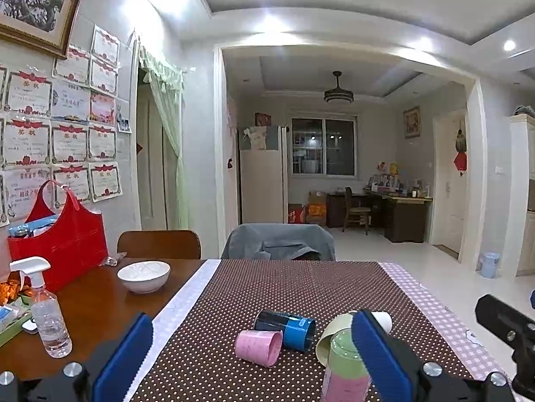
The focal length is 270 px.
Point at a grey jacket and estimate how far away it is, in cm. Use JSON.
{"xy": [279, 243], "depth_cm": 124.0}
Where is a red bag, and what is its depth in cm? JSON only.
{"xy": [62, 241], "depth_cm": 77.0}
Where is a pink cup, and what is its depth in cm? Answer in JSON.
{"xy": [259, 347], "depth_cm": 43.2}
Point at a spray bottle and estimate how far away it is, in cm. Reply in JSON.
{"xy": [47, 315], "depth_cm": 41.4}
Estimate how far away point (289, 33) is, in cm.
215.0
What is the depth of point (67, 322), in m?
0.545
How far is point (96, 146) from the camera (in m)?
1.228
